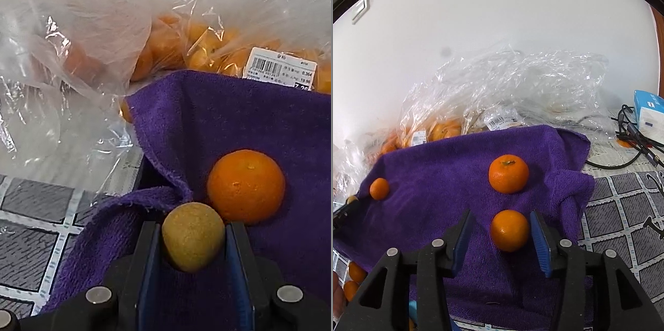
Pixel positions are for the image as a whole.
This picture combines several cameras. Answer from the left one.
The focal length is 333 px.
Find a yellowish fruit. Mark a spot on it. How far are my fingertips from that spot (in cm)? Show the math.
Where the fingertips would meet: pixel (192, 234), depth ≈ 13.1 cm
Yellowish fruit: pixel (193, 236), depth ≈ 11.1 cm
Ahead = object depth − fingertip depth = 11.1 − 13.1 = -2.0 cm
Right of the fingertips ≈ 0.1 cm
Down from the fingertips ≈ -0.5 cm
Total distance = √(ahead² + right² + down²) = √((-2.0)² + 0.1² + (-0.5)²) = 2.1 cm
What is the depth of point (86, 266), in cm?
10.8
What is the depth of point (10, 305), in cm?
12.1
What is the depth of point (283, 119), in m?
0.219
